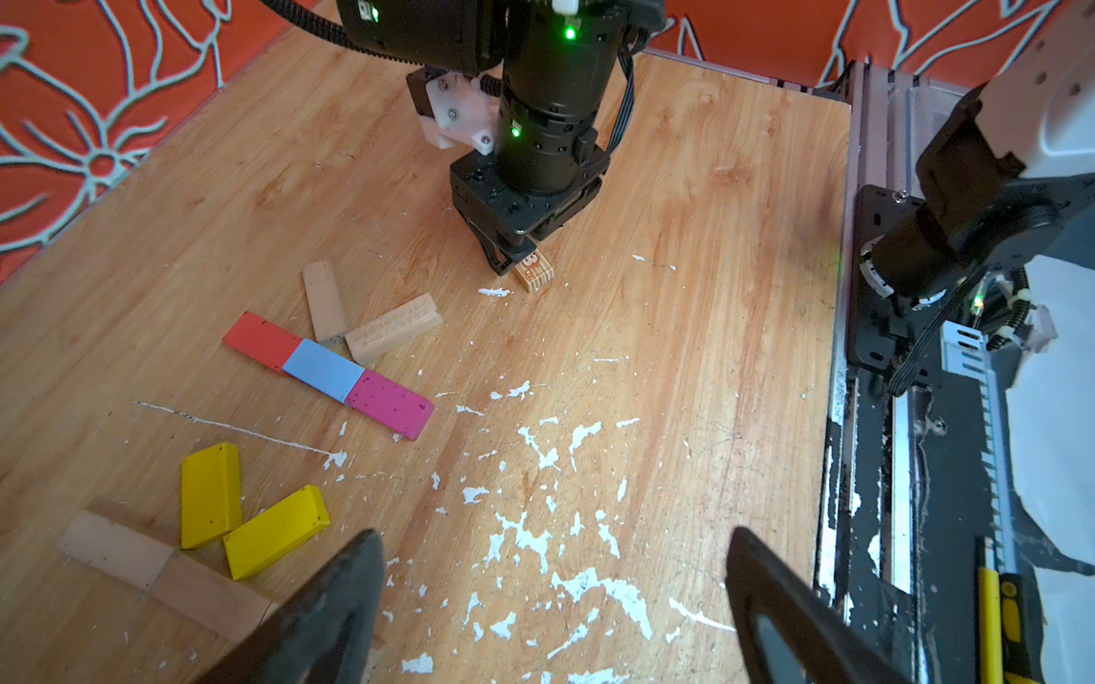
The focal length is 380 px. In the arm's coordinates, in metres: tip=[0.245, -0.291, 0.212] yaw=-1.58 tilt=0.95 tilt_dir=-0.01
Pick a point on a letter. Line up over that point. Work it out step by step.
Letter: at (329, 374)
Spot straight below the gripper: (555, 544)
Error right in the image ≈ -0.177 m
Error up in the image ≈ 0.111 m
Image right, in the arm's axes = (cos(yaw), sin(yaw)) = (cos(-1.58), sin(-1.58)) = (-0.009, -1.000)
Image up, in the arm's axes = (-sin(yaw), cos(yaw)) = (1.000, -0.009)
Move = error right * image right + error up * image up = -0.177 * (-0.009, -1.000) + 0.111 * (1.000, -0.009) = (0.113, 0.176) m
Target = tip + move = (0.245, -0.291) + (0.113, 0.176) = (0.358, -0.115) m
Distance to move = sqrt(0.113^2 + 0.176^2) = 0.209 m
Lined up before moving (within 0.02 m)? 0.209 >= 0.02, so no
